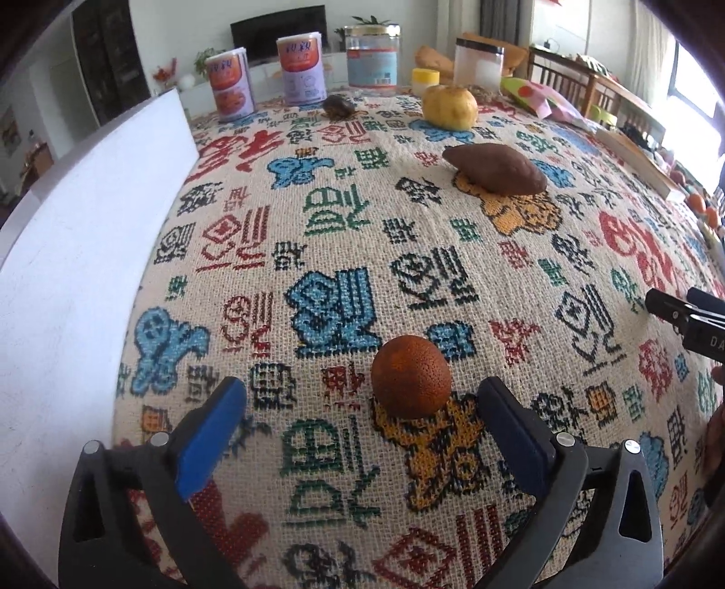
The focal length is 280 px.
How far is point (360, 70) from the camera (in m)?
0.32
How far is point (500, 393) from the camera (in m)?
0.09
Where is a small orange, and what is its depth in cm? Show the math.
Location: (411, 379)
Endpoints: (372, 385), (449, 368)
Apparent size = sqrt((449 - 372)^2 + (385 - 368)^2) = 79 px
Physical size: about 2.8 cm
Distance from the camera = focal length * physical size / apparent size = 280 * 2.8 / 79 = 9.9 cm
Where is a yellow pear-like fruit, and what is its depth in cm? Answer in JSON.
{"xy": [449, 107], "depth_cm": 23.6}
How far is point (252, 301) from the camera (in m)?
0.14
